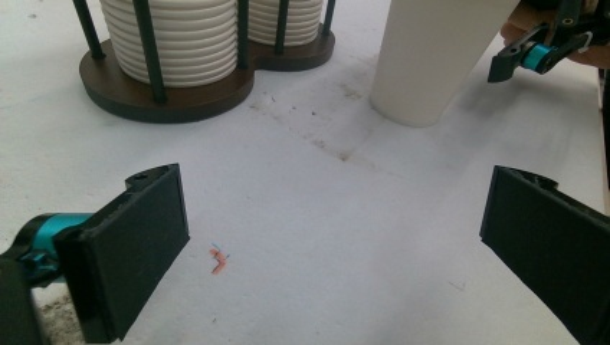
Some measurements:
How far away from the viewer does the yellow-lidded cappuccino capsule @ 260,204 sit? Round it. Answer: no yellow-lidded cappuccino capsule in this image
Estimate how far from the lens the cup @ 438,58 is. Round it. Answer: 18 cm
